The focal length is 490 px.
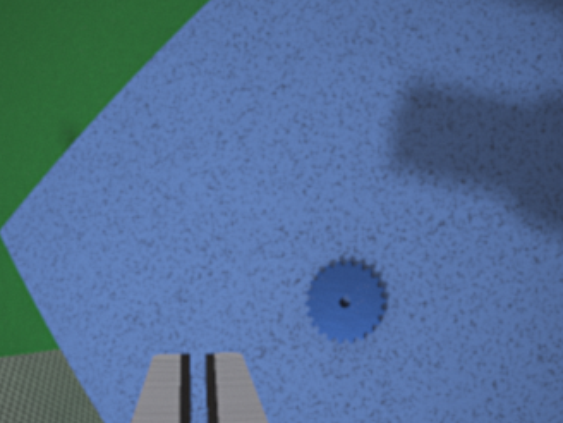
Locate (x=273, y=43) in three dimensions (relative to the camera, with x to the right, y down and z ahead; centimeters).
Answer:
(-0.3, -12.7, 35.8)

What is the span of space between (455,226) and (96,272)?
0.277 metres

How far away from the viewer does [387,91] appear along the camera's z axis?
1.079 ft

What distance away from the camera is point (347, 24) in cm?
34.3

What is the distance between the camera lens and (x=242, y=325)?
1.101 feet

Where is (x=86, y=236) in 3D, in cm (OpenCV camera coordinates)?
(-16.2, 2.0, 38.4)

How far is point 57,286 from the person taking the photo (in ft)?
1.267

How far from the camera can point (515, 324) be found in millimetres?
285

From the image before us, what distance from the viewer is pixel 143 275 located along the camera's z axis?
1.191ft

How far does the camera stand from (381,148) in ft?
1.067

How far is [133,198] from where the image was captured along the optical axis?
37.5 centimetres
